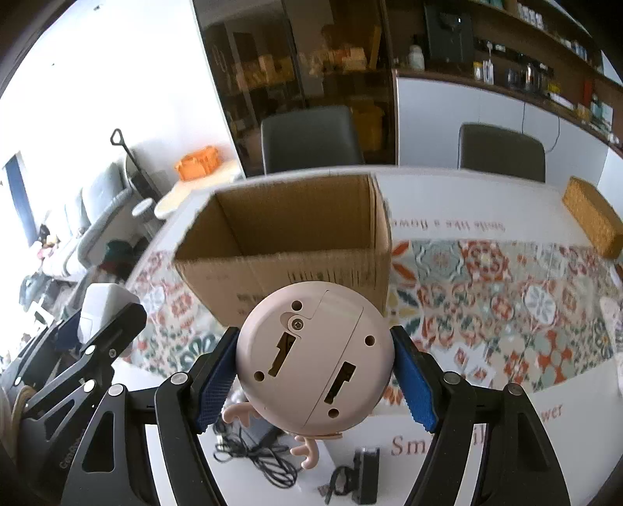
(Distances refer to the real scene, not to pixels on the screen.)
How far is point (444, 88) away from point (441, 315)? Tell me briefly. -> 964 mm or so.
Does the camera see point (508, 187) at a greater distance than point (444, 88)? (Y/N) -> N
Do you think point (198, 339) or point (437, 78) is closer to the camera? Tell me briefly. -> The nearer one is point (198, 339).
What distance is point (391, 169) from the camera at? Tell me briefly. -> Roughly 590 mm from the viewpoint.
